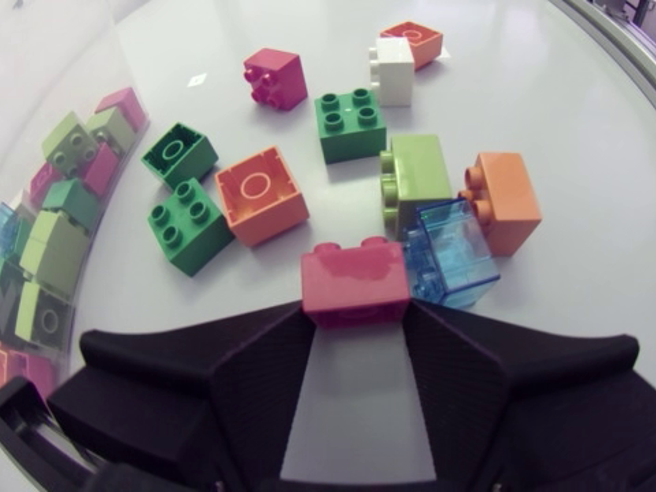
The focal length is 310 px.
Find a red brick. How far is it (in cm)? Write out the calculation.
Position in the image: (356, 279)
Edges: (303, 289), (406, 278)
Size in the image = √((406 - 303)² + (289 - 278)²) = 104 px
True size ≈ 3.3 cm
Depth = focal length × true size / size in the image = 310 × 3.3 / 104 = 9.8 cm
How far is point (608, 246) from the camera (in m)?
0.120
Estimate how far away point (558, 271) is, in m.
0.118
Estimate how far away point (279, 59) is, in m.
0.157
